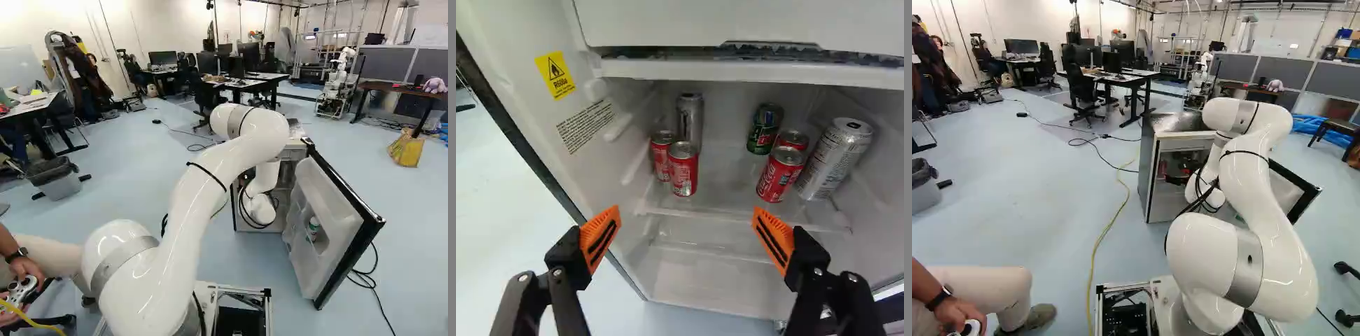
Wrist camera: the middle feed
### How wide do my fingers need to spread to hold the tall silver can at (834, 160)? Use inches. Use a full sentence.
The width of the tall silver can at (834, 160) is 2.6 in.

